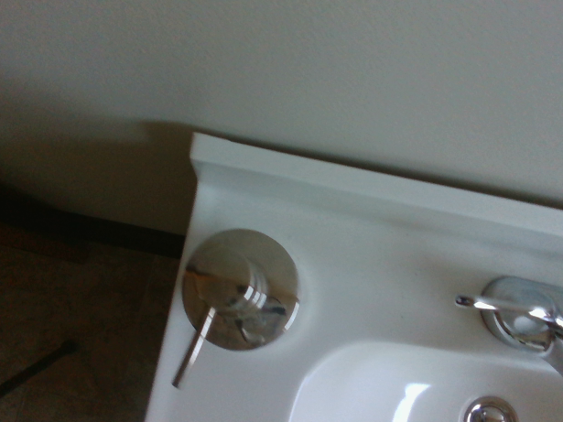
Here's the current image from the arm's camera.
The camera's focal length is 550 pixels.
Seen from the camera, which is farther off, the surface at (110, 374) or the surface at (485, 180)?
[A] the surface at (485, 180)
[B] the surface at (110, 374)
B
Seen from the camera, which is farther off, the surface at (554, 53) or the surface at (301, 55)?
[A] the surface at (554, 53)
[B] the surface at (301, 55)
B
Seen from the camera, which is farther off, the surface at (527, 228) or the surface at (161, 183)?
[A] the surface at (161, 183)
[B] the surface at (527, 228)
A
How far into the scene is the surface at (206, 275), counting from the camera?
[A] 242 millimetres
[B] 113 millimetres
A
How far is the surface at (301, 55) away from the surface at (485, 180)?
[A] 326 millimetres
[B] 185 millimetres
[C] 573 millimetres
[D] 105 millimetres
B
